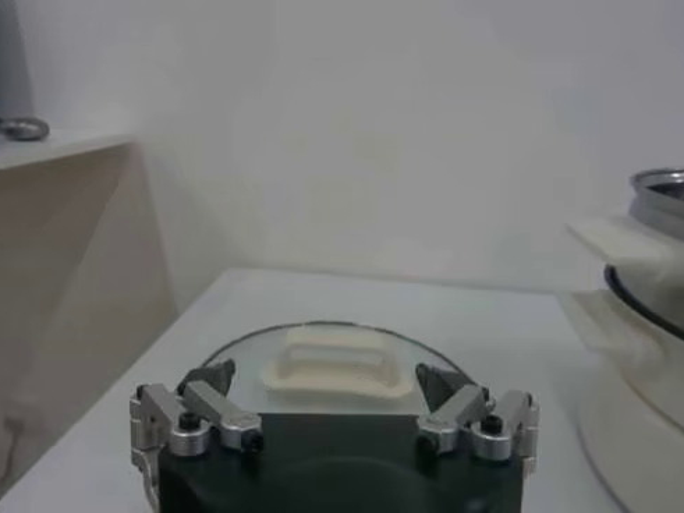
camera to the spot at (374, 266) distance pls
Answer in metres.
0.709 metres.

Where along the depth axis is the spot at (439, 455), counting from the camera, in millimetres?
142 millimetres.

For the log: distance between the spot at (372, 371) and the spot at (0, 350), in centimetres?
87.0 centimetres.

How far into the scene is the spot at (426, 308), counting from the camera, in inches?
24.2 inches.

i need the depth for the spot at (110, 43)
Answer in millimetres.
656 millimetres.

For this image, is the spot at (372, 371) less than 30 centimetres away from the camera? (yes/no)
No.

